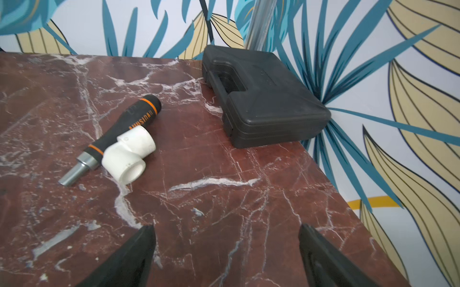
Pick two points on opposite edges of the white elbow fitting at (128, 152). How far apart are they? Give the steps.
True size ≈ 4.4 cm
Edge pixels: (117, 141), (144, 168)
Apparent size = √((144 - 117)² + (168 - 141)²) = 38 px
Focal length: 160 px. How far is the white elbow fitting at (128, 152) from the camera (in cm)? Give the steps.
Depth = focal length · true size / apparent size = 160 · 4.4 / 38 = 18.5 cm
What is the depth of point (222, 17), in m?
0.41
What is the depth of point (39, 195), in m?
0.17
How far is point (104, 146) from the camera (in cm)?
19.9
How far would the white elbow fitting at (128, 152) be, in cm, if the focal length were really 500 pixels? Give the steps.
Depth = focal length · true size / apparent size = 500 · 4.4 / 38 = 57.9 cm
